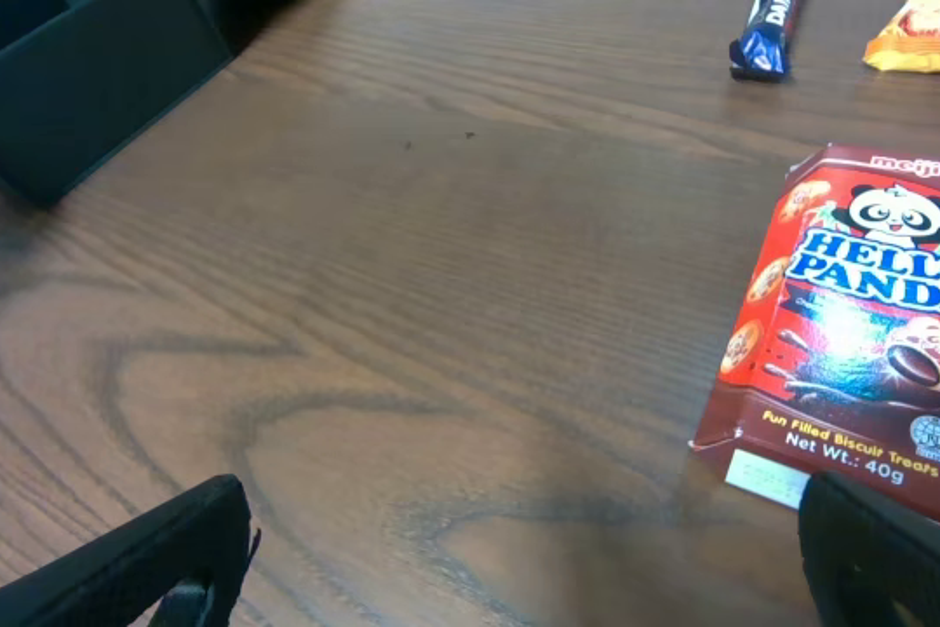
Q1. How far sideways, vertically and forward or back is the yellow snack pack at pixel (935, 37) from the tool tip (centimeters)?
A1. 21.6 cm right / 8.0 cm up / 25.3 cm forward.

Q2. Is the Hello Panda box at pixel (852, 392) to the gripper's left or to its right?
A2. Right.

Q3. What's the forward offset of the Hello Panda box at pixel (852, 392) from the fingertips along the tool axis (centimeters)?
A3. 7.0 cm.

